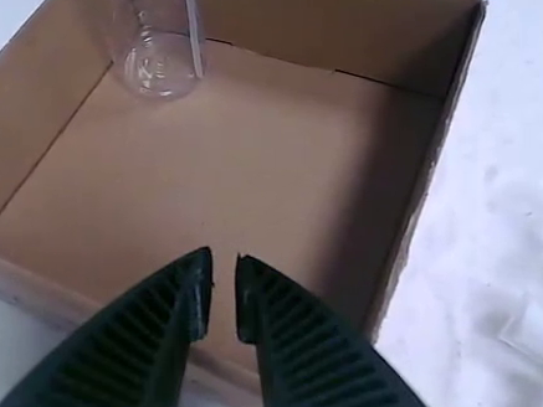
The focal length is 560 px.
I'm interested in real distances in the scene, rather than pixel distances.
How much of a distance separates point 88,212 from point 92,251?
19mm

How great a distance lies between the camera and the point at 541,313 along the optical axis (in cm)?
19.5

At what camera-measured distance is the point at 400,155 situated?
241mm

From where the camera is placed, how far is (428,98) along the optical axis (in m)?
0.255

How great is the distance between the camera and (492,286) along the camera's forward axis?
0.208 metres

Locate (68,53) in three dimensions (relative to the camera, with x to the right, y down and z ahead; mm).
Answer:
(-89, -66, 245)

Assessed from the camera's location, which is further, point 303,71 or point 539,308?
point 303,71

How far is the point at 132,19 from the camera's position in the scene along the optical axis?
10.13 inches

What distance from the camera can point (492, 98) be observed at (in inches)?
10.16

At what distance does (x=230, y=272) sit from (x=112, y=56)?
0.124 meters

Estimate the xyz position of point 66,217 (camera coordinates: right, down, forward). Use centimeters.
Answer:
(-8.7, 0.6, 23.5)

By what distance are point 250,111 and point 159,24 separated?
2.28 inches

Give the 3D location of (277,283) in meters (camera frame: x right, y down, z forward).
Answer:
(0.001, 0.018, 0.129)

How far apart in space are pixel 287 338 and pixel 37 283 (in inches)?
3.56

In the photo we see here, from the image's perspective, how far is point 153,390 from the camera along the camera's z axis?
95mm

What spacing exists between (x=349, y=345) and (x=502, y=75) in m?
0.204

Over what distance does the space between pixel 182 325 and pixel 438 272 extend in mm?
124

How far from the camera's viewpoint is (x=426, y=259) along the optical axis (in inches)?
8.49

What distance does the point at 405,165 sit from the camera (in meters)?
0.239
